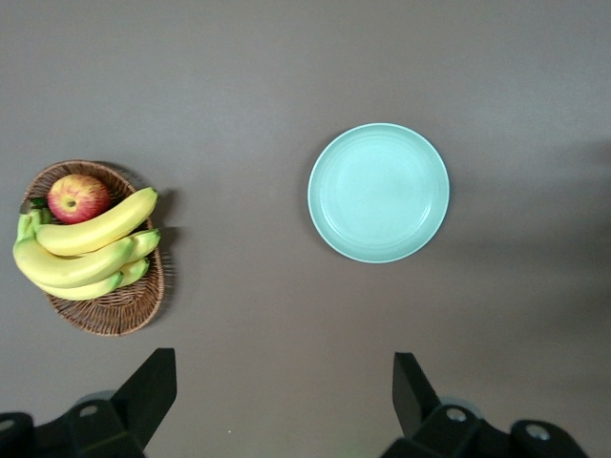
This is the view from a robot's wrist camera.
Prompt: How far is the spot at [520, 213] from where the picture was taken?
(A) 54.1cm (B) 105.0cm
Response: A

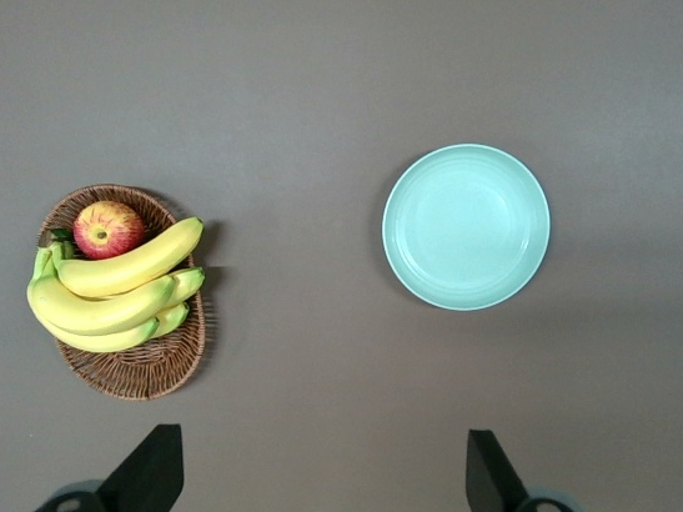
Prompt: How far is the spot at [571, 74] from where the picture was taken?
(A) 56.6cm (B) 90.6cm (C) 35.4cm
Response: A

